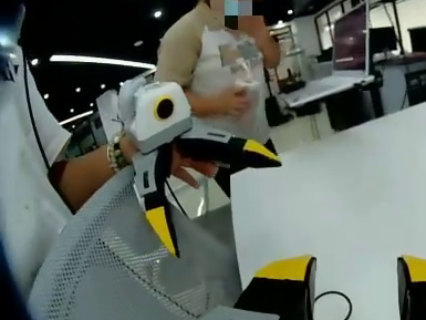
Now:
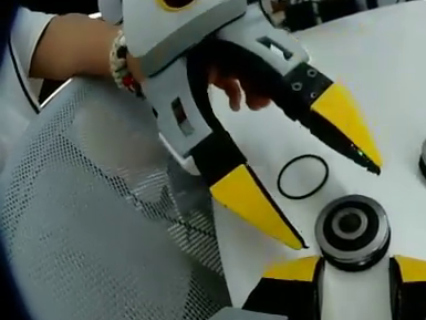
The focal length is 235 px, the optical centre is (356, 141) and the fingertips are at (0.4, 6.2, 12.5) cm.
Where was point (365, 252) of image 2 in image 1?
out of view
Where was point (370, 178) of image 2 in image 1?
[385, 313]
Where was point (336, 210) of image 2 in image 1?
out of view
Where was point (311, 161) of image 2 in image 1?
[337, 297]
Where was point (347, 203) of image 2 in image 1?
out of view
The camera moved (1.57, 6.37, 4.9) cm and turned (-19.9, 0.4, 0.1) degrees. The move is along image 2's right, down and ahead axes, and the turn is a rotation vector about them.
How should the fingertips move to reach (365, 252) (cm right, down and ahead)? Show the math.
Same point in image 1: out of view, so can't triangulate
Depth by eye ≈ 11.3 cm
Right of the camera ≈ 0.5 cm
Down from the camera ≈ 5.8 cm
Offset = (right, down, depth) - fingertips = (0.5, 5.8, 11.3) - (0.4, 6.2, 12.5) = (0.1, -0.4, -1.2) cm
If I closed now, would that point be between the fingertips? yes
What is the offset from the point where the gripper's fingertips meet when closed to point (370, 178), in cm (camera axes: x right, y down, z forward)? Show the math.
Same point in image 1: (385, 313)
Lens distortion: too large to triangulate
Depth by eye ≈ 16.8 cm
Right of the camera = (x - centre x) * depth / focal length = (370 - 356) * 16.8 / 235 = 1.0 cm
Down from the camera = (y - centre y) * depth / focal length = (178 - 141) * 16.8 / 235 = 2.6 cm
Offset = (right, down, depth) - fingertips = (1.0, 2.6, 16.8) - (0.4, 6.2, 12.5) = (0.6, -3.6, 4.3) cm
If I closed now, would that point be between the fingertips? no
